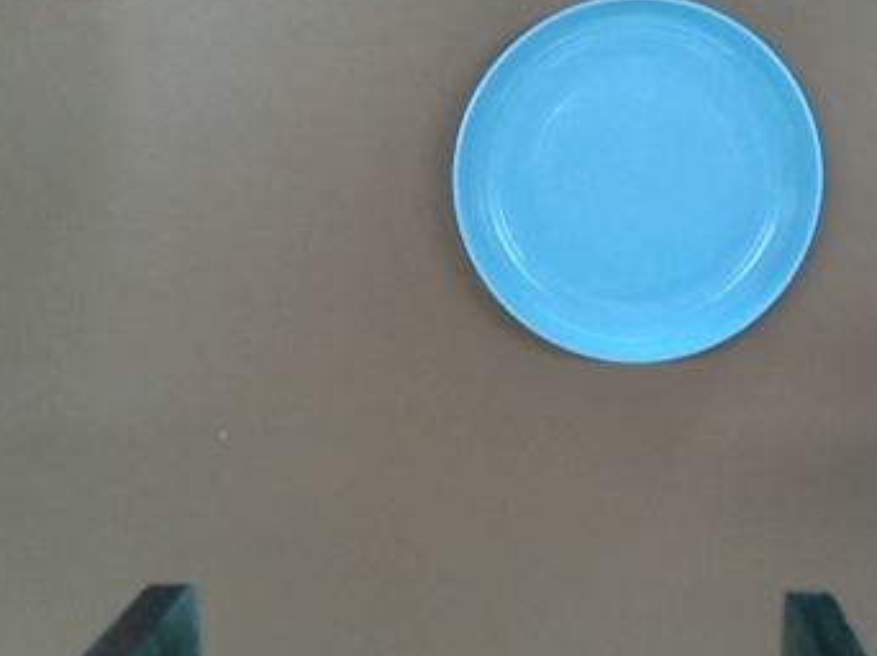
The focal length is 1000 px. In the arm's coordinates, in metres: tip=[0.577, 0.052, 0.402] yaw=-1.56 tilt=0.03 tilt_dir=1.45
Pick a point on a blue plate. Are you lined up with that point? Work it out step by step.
Blue plate: at (637, 180)
Spot straight below the gripper: (563, 282)
Gap right in the picture ≈ 0.042 m
Gap up in the picture ≈ 0.057 m
Picture right, in the arm's axes = (cos(yaw), sin(yaw)) = (cos(-1.56), sin(-1.56)) = (0.011, -1.000)
Picture up, in the arm's axes = (-sin(yaw), cos(yaw)) = (1.000, 0.011)
Move = gap right * picture right + gap up * picture up = 0.042 * (0.011, -1.000) + 0.057 * (1.000, 0.011) = (0.057, -0.041) m
Target = tip + move = (0.577, 0.052) + (0.057, -0.041) = (0.634, 0.011) m
Length of the move = sqrt(0.057^2 + (-0.041)^2) = 0.070 m
Lined up (within 0.02 m)? 0.070 >= 0.02, so no
